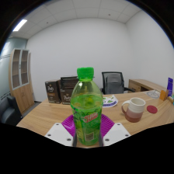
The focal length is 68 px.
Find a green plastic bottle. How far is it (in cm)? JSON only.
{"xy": [86, 109], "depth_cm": 9.0}
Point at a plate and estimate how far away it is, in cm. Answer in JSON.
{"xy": [108, 101], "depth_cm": 40.0}
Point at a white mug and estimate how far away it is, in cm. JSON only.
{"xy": [133, 107], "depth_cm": 19.2}
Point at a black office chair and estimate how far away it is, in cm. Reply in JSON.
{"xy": [113, 81], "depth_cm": 109.7}
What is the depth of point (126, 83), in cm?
161.8
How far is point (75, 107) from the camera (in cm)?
9.4
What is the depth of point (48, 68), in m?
1.623
